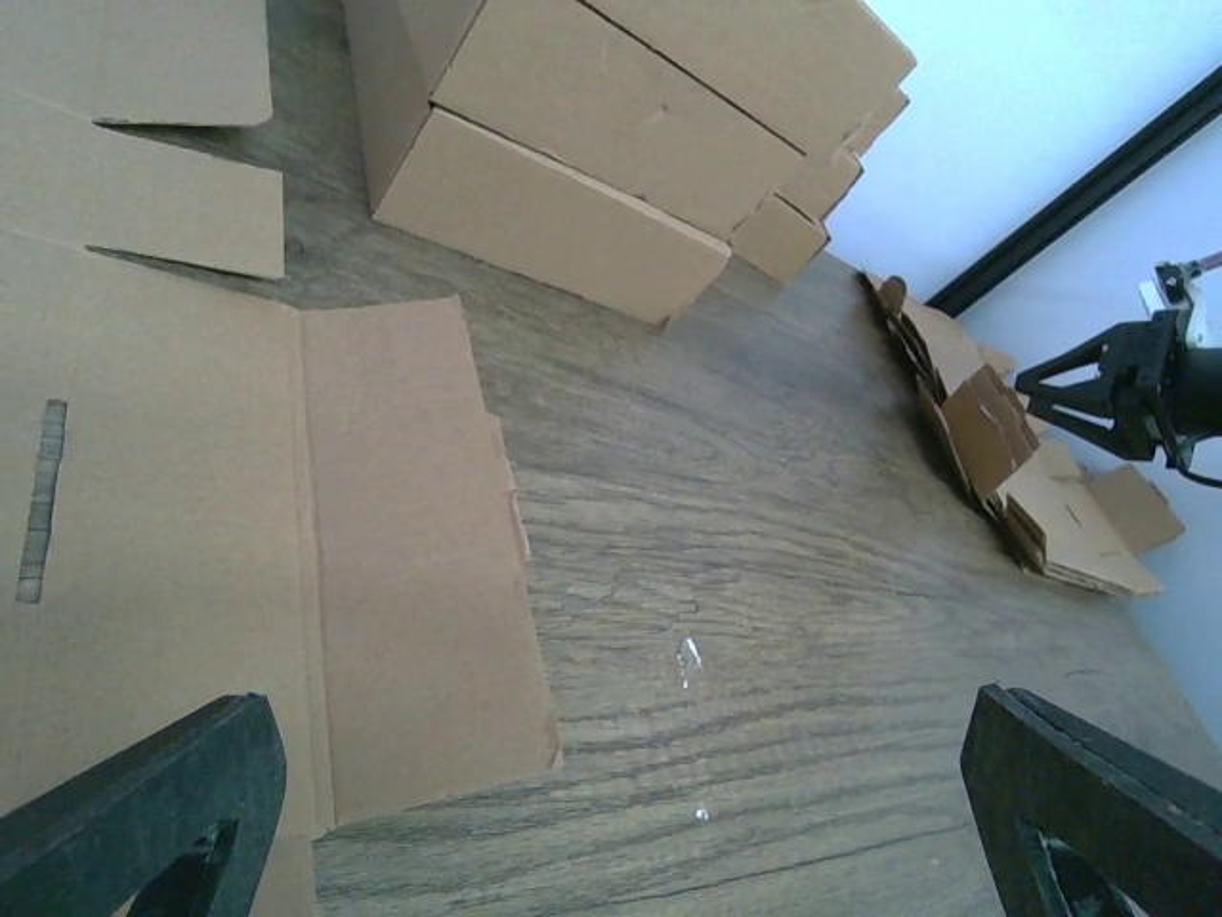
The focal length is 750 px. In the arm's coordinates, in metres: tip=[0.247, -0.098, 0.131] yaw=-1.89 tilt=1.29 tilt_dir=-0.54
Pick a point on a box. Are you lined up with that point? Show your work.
Box: pixel (808, 67)
Going straight down, the gripper lands: below the image
Gap right in the image ≈ 0.078 m
Gap up in the image ≈ 0.309 m
Image right, in the arm's axes = (cos(yaw), sin(yaw)) = (cos(-1.89), sin(-1.89)) = (-0.314, -0.949)
Image up, in the arm's axes = (-sin(yaw), cos(yaw)) = (0.949, -0.314)
Move = gap right × image right + gap up × image up = 0.078 × (-0.314, -0.949) + 0.309 × (0.949, -0.314) = (0.269, -0.171) m
Target = tip + move = (0.247, -0.098) + (0.269, -0.171) = (0.516, -0.269) m
Length of the move = √(0.269² + (-0.171)²) = 0.319 m
Lined up (within 0.02 m)? 0.319 ≥ 0.02, so no
